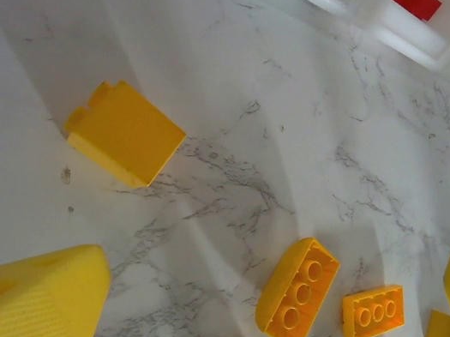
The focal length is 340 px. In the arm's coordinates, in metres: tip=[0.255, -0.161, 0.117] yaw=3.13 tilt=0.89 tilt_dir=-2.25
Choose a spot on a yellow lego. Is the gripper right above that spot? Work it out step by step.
Yellow lego: at (292, 297)
Spot straight below the gripper: (154, 235)
Gap right in the picture ≈ 0.078 m
Gap up in the picture ≈ -0.038 m
Picture right, in the arm's axes = (cos(yaw), sin(yaw)) = (cos(3.13), sin(3.13)) = (-1.000, 0.012)
Picture up, in the arm's axes = (-sin(yaw), cos(yaw)) = (-0.012, -1.000)
Move = gap right × picture right + gap up × picture up = 0.078 × (-1.000, 0.012) + (-0.038) × (-0.012, -1.000) = (-0.078, 0.039) m
Goal = tip + move = (0.255, -0.161) + (-0.078, 0.039) = (0.177, -0.122) m
Distance to move = √((-0.078)² + 0.039²) = 0.087 m
Lined up (within 0.02 m)? 0.087 ≥ 0.02, so no
